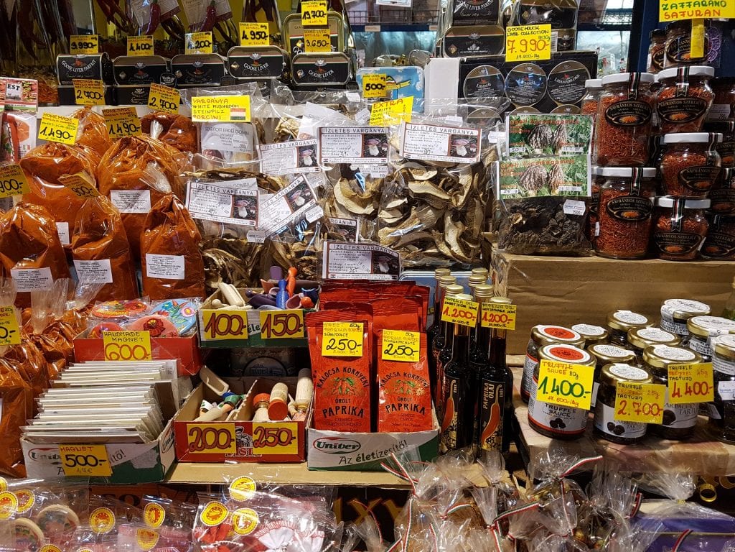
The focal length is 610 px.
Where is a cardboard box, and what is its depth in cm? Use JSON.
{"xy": [238, 429], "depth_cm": 96.0}
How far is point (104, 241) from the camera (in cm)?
119.1
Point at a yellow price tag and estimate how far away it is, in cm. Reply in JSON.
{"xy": [565, 384], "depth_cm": 82.0}
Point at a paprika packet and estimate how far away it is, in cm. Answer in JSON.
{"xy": [340, 373], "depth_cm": 96.3}
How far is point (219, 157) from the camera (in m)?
1.360
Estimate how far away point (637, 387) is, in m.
0.811
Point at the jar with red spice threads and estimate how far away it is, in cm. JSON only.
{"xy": [624, 120], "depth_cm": 102.2}
